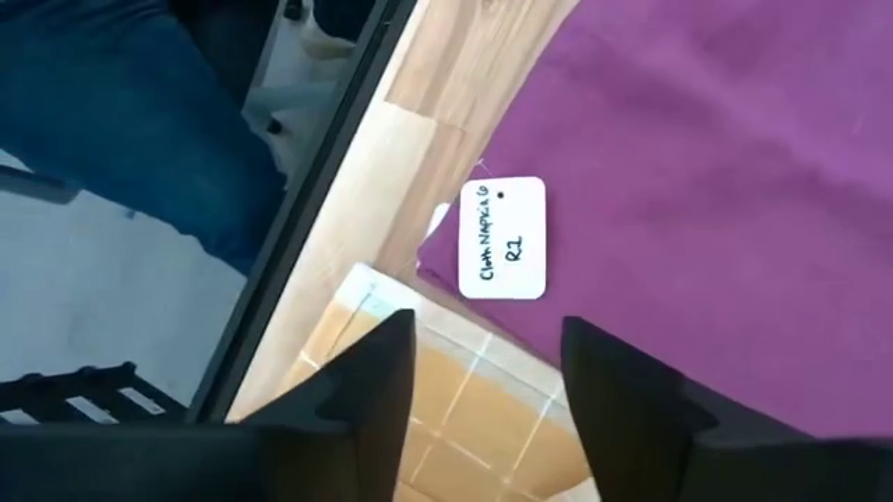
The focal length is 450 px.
From the tips of the fingers, how far forward along the approach axis is the white tag seen at x=503, y=237? No need to be exact.
0.08 m.
Would lining up on the white tag seen at x=503, y=237 mean heading right?
Yes.
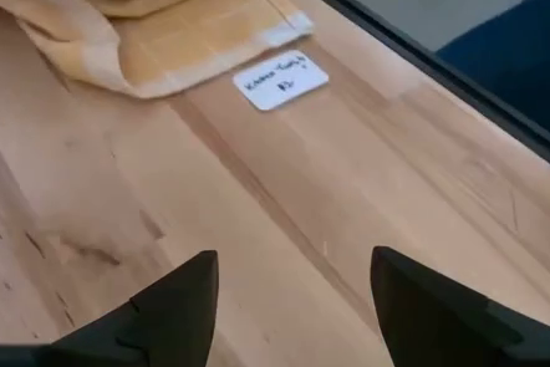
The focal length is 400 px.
From the tips of the fingers, how far forward along the approach axis is the white paper label seen at x=279, y=78? No need to be exact.
0.16 m.
